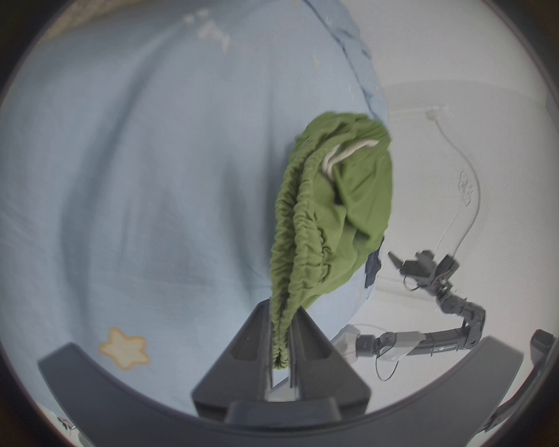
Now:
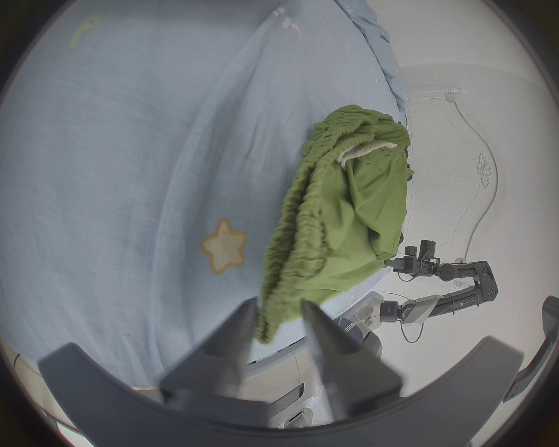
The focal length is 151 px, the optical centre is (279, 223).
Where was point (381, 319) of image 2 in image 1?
[356, 355]
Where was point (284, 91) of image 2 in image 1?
[181, 140]
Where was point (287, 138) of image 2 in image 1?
[184, 214]
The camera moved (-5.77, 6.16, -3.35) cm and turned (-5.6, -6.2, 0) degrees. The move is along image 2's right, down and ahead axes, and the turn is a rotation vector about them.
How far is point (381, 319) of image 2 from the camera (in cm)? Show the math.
Same point in image 1: (356, 355)
Lens distortion: too large to triangulate
Depth by eye ≈ 42.6 cm
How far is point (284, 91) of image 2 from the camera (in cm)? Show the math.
Same point in image 1: (181, 140)
Lens distortion: too large to triangulate
Depth by eye ≈ 11.2 cm
